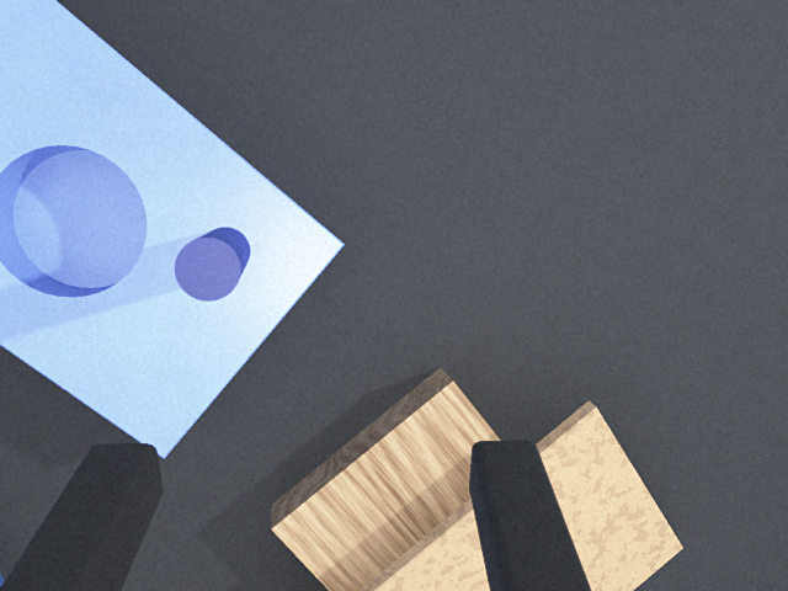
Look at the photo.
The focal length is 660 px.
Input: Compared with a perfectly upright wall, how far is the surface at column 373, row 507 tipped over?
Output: 90 degrees.
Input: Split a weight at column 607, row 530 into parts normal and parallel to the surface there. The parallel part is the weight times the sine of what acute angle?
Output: 18 degrees.
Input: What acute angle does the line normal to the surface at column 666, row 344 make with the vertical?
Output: 0 degrees.
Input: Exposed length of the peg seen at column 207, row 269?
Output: 4 centimetres.
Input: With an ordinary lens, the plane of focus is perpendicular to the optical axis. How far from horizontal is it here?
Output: 13 degrees.
